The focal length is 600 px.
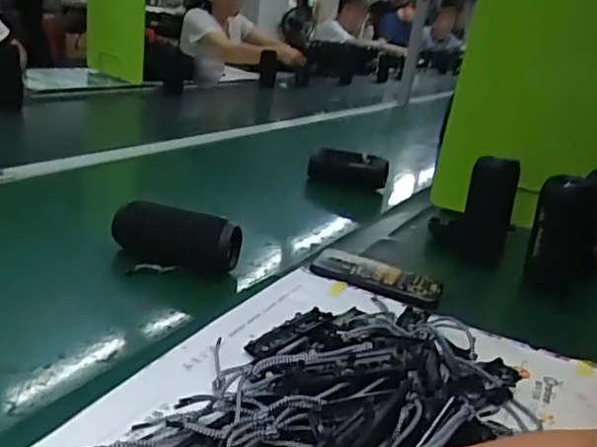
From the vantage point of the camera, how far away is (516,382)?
57.5 centimetres

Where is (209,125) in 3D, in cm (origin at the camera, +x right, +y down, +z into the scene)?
(-29.7, -32.7, 202.3)

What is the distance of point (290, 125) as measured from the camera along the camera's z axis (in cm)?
160.9

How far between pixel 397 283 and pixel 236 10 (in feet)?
7.26

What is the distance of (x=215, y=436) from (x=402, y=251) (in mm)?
542

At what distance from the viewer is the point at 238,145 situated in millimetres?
1444

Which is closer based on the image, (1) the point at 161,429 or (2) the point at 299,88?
(1) the point at 161,429

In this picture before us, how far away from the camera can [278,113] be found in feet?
7.35

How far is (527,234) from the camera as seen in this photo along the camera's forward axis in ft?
3.07

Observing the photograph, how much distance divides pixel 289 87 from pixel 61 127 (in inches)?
37.35

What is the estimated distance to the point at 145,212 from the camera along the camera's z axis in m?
0.74

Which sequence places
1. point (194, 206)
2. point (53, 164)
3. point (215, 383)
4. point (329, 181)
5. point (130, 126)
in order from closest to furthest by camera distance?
point (215, 383)
point (53, 164)
point (329, 181)
point (194, 206)
point (130, 126)

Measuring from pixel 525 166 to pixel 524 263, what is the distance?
16.7 centimetres

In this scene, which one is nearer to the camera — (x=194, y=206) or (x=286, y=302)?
(x=286, y=302)

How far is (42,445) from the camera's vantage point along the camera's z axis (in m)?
0.41

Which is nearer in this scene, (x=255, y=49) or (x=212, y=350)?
(x=212, y=350)

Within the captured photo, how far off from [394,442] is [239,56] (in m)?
2.06

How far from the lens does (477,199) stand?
0.94 m

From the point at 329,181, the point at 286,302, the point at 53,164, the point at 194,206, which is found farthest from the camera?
the point at 194,206

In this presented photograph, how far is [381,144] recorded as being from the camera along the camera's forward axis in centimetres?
195.3

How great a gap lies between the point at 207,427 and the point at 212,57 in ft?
6.47

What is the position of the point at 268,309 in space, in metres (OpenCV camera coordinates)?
(-0.031, 0.091, 0.640)

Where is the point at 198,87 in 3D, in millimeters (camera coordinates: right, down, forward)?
(-338, -461, 2047)
